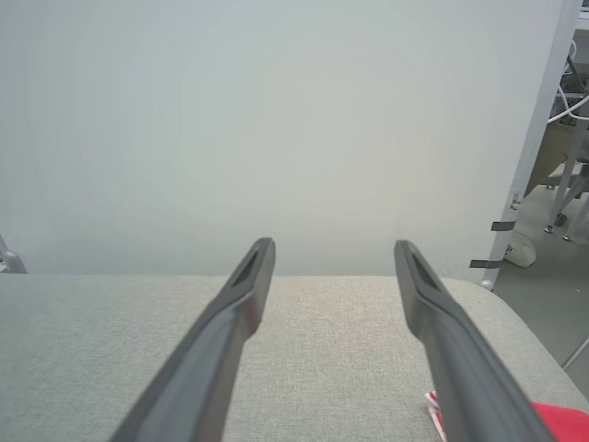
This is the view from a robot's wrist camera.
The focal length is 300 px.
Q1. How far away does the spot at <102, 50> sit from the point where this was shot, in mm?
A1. 550mm

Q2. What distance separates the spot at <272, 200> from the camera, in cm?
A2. 63.0cm

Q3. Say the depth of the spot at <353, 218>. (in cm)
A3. 61.8cm

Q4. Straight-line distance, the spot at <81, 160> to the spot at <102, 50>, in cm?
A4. 23.4cm

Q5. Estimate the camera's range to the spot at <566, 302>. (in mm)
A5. 936mm

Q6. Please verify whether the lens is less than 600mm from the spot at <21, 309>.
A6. yep

